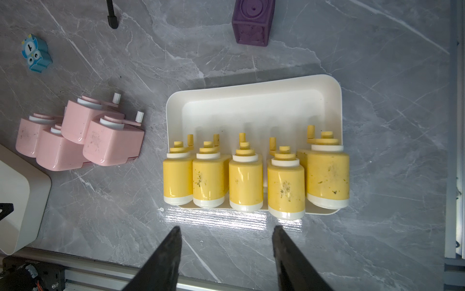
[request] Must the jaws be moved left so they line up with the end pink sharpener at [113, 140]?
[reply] yes
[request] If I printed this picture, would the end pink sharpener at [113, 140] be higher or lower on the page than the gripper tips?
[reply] In the picture, the end pink sharpener at [113, 140] appears higher than the gripper tips.
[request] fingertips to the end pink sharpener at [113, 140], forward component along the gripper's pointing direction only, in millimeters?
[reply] Roughly 177 millimeters ahead of the tips.
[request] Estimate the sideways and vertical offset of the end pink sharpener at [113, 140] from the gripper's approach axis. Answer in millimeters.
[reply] The sideways and vertical offset from the gripper's axis to the end pink sharpener at [113, 140] is 189 millimeters to the left and 29 millimeters down.
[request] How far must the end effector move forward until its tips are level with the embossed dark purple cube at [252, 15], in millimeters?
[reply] About 225 millimeters along the axis.
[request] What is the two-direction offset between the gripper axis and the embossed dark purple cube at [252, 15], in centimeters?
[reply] Move the gripper 3.4 centimeters to the right and 13.5 centimeters up.
